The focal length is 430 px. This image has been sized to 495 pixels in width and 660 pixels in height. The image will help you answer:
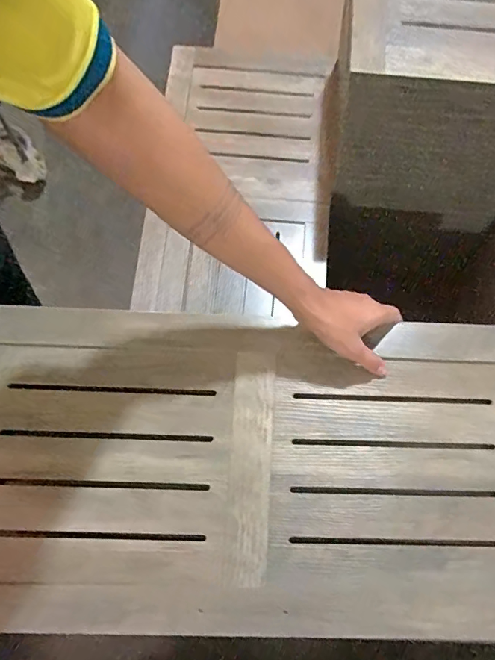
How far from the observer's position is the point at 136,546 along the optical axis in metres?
0.499

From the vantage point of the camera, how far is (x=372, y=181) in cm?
96.7

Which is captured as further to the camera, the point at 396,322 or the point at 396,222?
the point at 396,222

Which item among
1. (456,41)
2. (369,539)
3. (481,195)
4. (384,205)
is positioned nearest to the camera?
(369,539)

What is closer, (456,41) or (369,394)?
(369,394)

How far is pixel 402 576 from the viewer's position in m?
0.458

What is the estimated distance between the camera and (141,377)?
0.580 m

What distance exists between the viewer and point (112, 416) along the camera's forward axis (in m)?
0.564

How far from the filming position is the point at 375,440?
52.2 cm

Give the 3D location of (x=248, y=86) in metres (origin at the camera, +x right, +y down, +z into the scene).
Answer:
(0.017, -0.553, 1.120)

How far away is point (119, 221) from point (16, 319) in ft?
3.726

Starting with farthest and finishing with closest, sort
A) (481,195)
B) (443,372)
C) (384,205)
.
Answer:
(384,205) > (481,195) > (443,372)

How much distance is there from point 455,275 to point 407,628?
0.735 metres

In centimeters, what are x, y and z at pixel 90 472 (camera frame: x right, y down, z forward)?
(-18.5, 17.7, 53.0)

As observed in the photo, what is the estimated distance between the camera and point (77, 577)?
48.9cm

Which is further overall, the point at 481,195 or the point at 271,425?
the point at 481,195

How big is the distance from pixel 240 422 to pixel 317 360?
0.128 m

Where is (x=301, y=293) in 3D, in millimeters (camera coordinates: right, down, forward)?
(63, -36, 484)

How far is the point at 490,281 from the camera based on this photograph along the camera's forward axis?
873 millimetres

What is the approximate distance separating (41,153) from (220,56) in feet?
2.432

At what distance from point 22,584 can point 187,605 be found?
191 mm

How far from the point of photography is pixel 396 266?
101.3cm

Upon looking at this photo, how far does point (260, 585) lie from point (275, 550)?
0.138 ft
